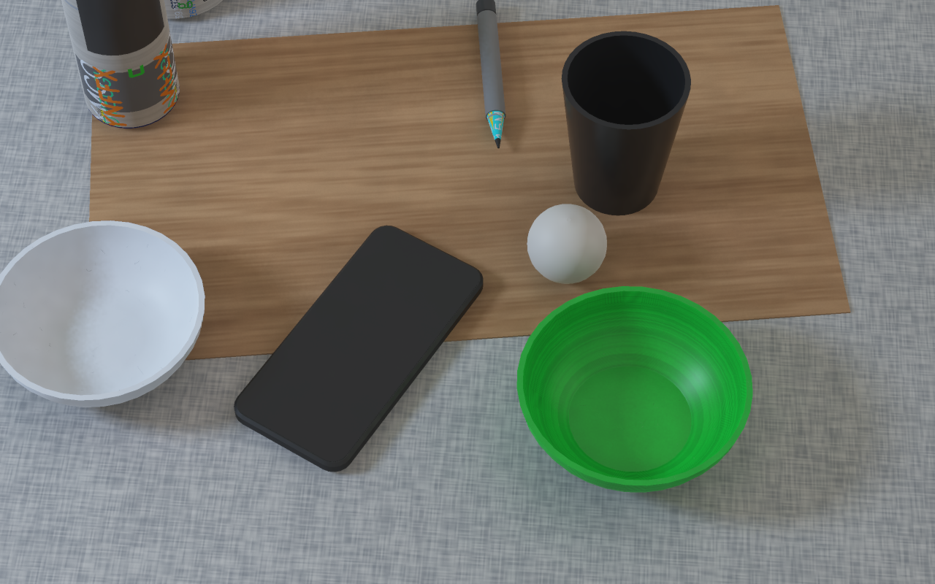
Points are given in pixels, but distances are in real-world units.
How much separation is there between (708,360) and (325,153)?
24.9cm

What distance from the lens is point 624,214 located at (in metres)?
1.098

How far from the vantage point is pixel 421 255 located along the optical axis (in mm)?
1072

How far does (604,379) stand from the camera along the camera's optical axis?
103.4cm

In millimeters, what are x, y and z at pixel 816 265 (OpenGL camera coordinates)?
(185, 14, -1079)

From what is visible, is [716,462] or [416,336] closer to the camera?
[716,462]

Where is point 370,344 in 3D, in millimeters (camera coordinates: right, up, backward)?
(-50, -27, -1041)

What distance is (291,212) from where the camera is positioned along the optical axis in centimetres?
109.9

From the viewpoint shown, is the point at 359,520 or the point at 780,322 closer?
the point at 359,520

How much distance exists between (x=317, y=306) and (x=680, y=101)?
0.215 metres

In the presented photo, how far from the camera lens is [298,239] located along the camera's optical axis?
3.573 feet

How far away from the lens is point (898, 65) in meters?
1.161

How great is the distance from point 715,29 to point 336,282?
0.281 meters

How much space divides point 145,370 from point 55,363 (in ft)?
0.154

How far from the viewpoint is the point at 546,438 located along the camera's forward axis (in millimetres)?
997

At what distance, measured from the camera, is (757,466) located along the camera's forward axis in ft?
3.314
